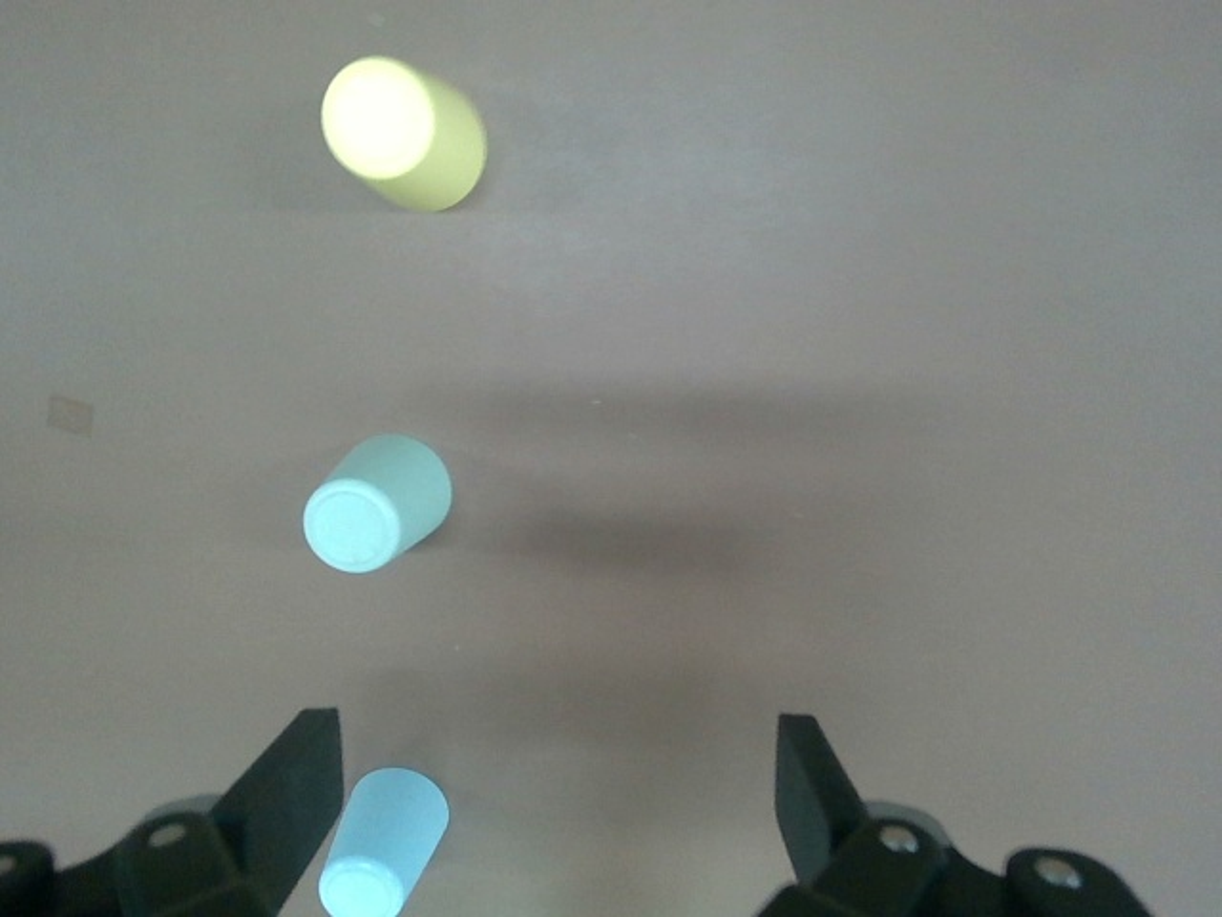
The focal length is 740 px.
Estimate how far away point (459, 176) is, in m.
0.427
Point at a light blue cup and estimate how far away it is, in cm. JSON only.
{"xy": [388, 495], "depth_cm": 42.0}
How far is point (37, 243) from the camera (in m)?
0.466
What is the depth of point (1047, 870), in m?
0.096
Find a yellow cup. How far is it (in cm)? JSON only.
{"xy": [401, 128], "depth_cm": 36.5}
